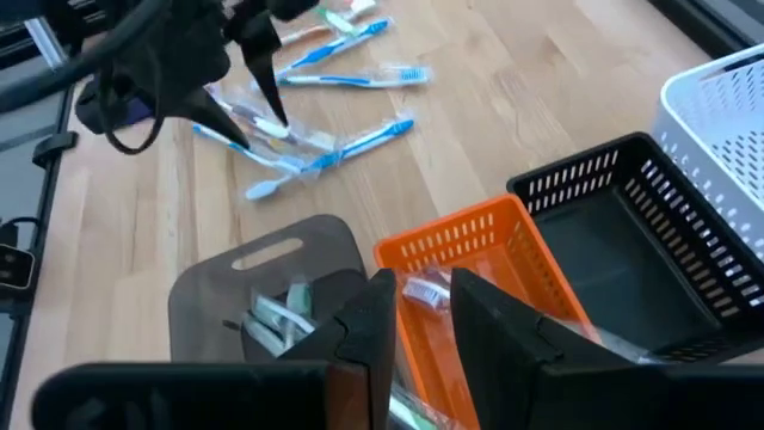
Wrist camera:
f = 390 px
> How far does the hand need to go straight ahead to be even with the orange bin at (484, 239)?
Around 183 mm forward.
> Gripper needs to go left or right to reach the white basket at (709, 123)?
That's right.
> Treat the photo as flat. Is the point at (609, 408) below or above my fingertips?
The point at (609, 408) appears below the fingertips in the photo.
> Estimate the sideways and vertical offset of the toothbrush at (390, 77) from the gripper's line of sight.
3 mm to the left and 50 mm up, then it's aligned.
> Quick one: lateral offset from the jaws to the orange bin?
Probably 68 mm to the right.
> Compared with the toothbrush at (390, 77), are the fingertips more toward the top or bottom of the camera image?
The fingertips are closer to the bottom edge than the toothbrush at (390, 77).
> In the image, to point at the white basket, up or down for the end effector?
Needs to go up.
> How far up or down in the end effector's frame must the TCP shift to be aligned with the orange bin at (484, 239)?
For the arm to point straight at the orange bin at (484, 239), its up/down shift in the gripper's frame is 68 mm down.
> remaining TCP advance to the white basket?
About 227 mm, forward only.
